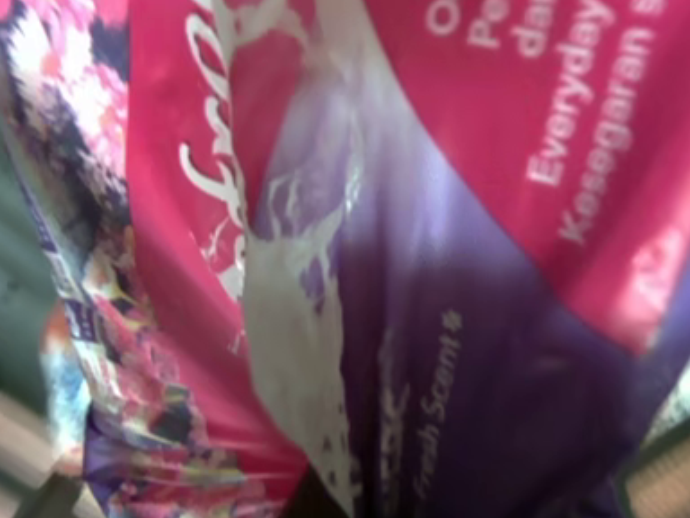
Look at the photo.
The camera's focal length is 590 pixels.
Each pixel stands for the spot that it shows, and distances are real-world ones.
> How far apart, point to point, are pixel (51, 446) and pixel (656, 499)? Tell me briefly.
The distance from pixel (51, 446) to pixel (656, 499) is 6.6 in.
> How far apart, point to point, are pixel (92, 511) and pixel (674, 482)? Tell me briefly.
The distance from pixel (92, 511) to pixel (674, 482) is 6.2 in.
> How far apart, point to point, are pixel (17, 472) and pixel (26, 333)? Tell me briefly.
The distance from pixel (17, 472) to pixel (26, 333) is 1.7 in.
